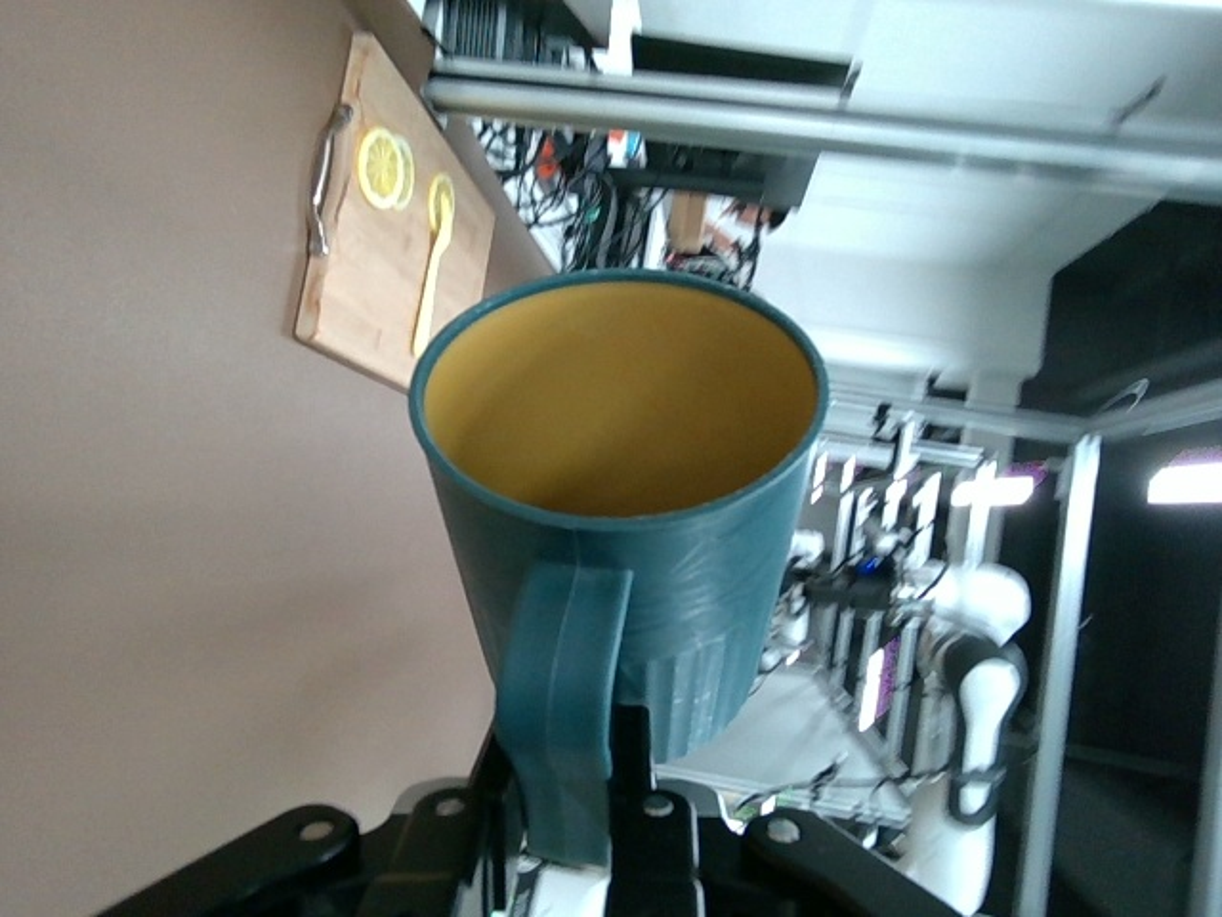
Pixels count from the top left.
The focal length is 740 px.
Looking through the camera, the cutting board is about 60.3cm away.
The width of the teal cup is 6.9cm.
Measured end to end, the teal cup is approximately 10.8cm.
